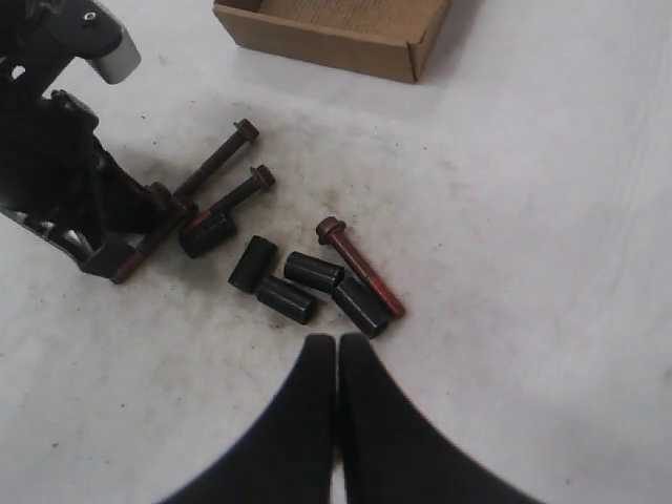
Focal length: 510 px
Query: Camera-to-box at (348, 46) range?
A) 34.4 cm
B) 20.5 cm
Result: A
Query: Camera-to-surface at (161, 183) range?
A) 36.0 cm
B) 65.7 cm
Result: A
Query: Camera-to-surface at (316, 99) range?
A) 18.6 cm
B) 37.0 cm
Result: B
